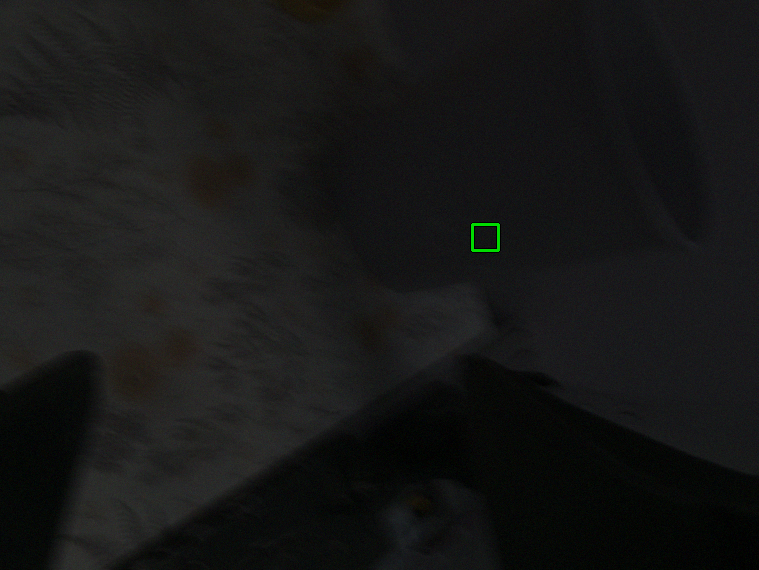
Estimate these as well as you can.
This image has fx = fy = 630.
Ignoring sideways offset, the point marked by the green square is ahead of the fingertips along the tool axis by 0.292 meters.
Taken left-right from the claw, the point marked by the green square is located 0.167 meters to the right.
